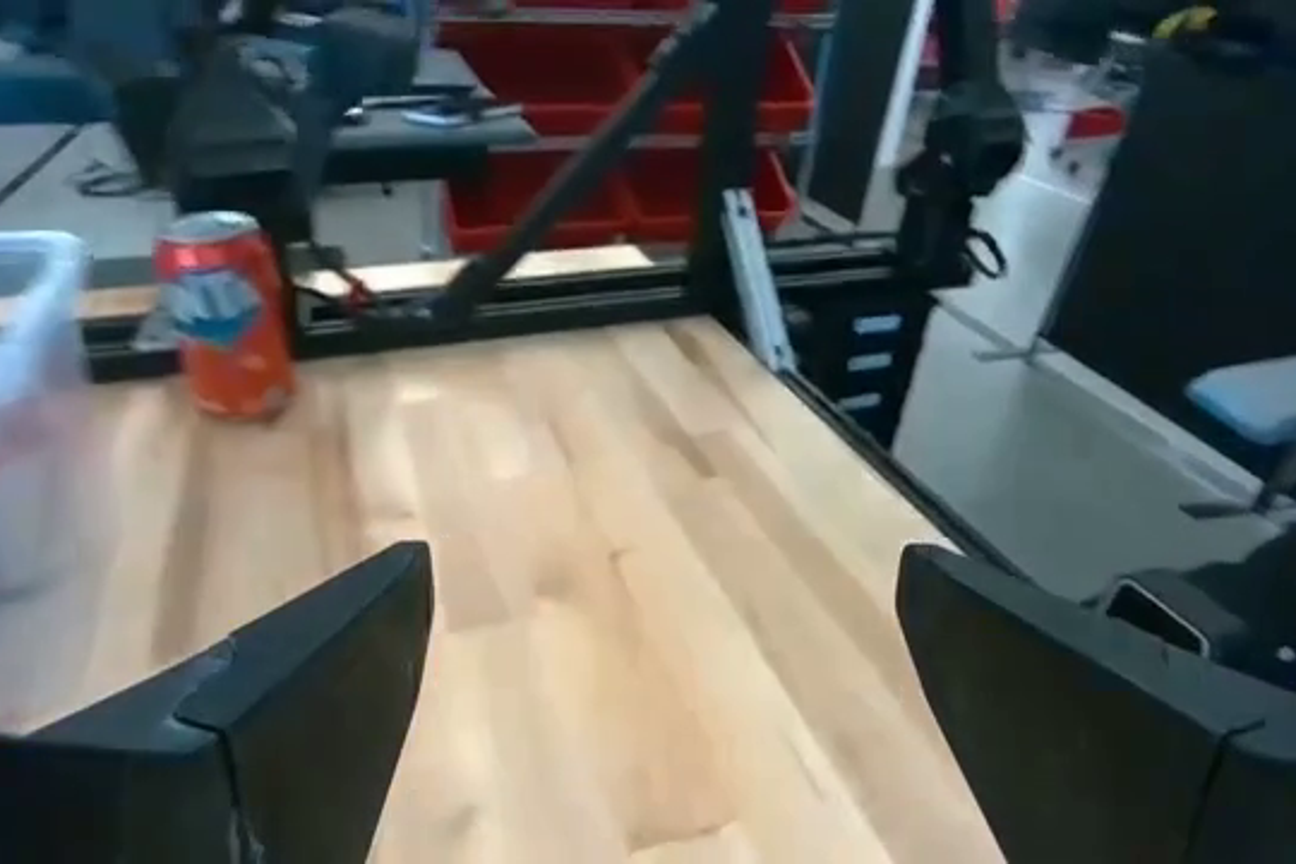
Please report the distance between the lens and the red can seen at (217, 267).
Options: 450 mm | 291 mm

450 mm

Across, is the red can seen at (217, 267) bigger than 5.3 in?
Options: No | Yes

No

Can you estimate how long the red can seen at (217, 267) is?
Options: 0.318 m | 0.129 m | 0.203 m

0.129 m

